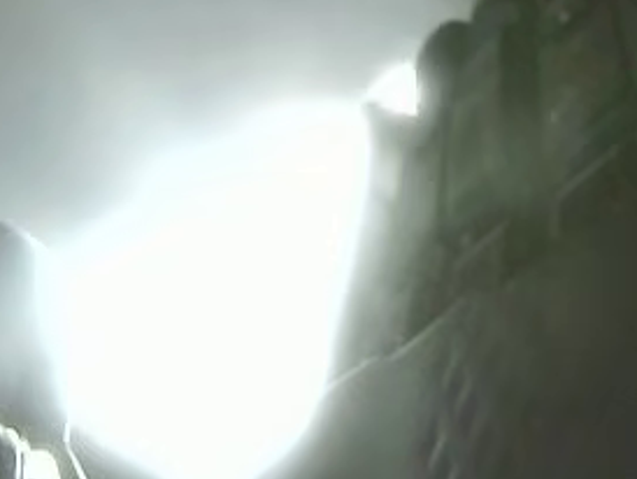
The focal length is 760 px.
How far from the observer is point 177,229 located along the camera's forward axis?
49.7cm

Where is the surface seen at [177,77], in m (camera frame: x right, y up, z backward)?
(-0.079, 0.092, -0.439)

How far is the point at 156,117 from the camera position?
0.457m

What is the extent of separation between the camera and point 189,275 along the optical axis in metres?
0.516

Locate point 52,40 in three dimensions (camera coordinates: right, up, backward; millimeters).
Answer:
(-154, 116, -457)

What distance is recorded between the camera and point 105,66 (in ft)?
1.484

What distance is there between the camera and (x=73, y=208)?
51.4 centimetres

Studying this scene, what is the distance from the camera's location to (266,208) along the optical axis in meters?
0.467

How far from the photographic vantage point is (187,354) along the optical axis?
559 millimetres

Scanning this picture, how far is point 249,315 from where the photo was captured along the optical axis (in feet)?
1.709

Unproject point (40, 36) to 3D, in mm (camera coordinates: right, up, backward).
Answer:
(-162, 119, -460)

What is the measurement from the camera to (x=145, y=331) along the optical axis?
21.93 inches
